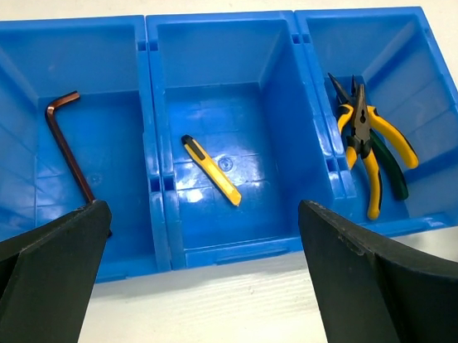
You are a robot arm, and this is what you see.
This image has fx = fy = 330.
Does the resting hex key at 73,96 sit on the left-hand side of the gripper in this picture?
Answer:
Yes.
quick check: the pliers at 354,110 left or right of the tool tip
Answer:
I'd say right.
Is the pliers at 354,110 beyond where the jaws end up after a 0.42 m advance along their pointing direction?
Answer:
No.
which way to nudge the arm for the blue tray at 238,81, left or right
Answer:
Going by the photo, right.
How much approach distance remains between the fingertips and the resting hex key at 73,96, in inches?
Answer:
Something like 8.9 in.
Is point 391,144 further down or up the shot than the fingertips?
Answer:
Point 391,144 is further up in the shot.
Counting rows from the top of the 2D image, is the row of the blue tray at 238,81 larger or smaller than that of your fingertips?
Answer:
The row number is smaller for the blue tray at 238,81.
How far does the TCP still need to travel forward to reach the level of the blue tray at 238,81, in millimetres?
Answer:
Roughly 271 mm ahead of the tips.
